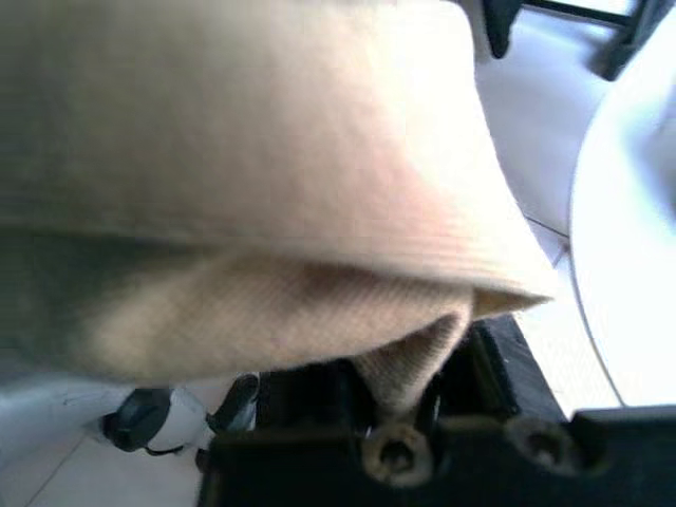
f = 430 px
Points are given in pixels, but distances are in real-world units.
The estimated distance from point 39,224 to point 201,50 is forty millimetres.
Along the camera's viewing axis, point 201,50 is seventy-three millimetres out.
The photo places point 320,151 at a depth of seventy-five millimetres.
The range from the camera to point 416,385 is sixty-three millimetres.
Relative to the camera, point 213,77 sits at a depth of seventy-three millimetres.
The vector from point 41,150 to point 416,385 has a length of seventy-one millimetres.
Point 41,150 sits seventy millimetres from the camera.
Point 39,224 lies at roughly seventy-two millimetres from the camera.
